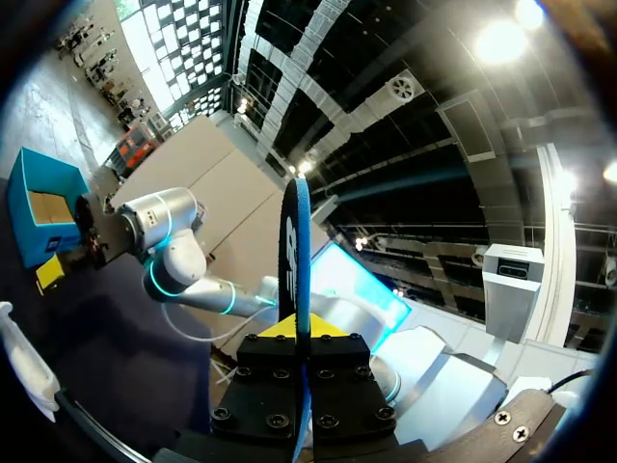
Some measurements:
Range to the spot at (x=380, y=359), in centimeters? 38.2 cm.
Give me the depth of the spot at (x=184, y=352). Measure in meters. About 0.563 m.
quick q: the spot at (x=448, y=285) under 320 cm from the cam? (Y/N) N
